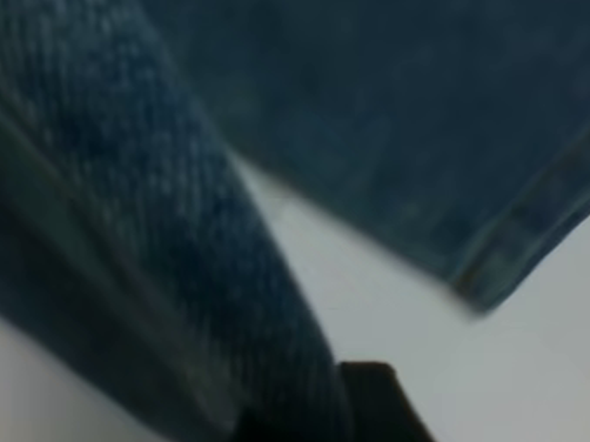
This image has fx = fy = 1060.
I need to know: is the spot at pixel (x=482, y=225) over 200 mm from the camera? yes
What's the distance between the spot at pixel (x=547, y=388) and the spot at pixel (x=33, y=361)? (in mm) No need to be exact. 173 mm
How far away does the spot at pixel (x=547, y=388) sit from the point where this was shot? (in mm) No need to be exact. 367 mm
Estimate depth: the spot at pixel (x=300, y=152). (in mm) No need to be exact. 301 mm
camera to the spot at pixel (x=270, y=140) distance pls
(in mm) No need to be exact. 297 mm
From the camera's point of view, which is nearer: the spot at pixel (x=33, y=361) or the spot at pixel (x=573, y=296)? the spot at pixel (x=33, y=361)
What is the Euclidean distance between the spot at pixel (x=482, y=225) and the spot at pixel (x=496, y=171)? (in mm) No need to be exact. 18 mm
Please compute the straight-line distance between the spot at pixel (x=573, y=296) and the spot at pixel (x=300, y=152). (in mm) No need to be exact. 116 mm
